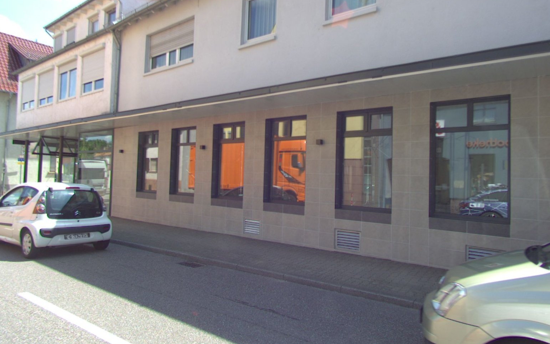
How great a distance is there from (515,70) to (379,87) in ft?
6.84

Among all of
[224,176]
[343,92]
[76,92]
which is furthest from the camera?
[76,92]

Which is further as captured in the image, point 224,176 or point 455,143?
point 224,176

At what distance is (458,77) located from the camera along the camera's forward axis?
236 inches

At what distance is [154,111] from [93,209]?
10.9ft

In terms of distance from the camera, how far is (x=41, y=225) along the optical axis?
627 cm

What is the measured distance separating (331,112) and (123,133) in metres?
8.21

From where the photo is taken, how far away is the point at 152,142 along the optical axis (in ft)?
38.1

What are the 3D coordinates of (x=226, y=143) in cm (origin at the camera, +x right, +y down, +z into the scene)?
(-132, -74, 957)

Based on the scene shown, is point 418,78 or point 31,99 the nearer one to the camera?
point 418,78

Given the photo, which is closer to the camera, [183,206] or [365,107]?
[365,107]

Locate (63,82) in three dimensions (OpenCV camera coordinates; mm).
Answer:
(-9626, -3965, 15733)

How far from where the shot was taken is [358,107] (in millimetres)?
7140

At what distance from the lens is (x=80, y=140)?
17.6 m

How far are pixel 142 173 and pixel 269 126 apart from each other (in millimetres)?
5620

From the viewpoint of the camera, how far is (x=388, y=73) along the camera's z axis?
18.3ft

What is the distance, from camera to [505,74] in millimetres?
5667

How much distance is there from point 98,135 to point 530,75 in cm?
1515

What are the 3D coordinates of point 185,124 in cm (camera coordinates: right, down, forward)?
(-263, -136, 1038)

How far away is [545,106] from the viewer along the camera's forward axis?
5.40 meters

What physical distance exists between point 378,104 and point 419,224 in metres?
2.27

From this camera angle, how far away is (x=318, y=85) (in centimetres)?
630

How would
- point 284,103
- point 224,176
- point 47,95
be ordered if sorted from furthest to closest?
1. point 47,95
2. point 224,176
3. point 284,103
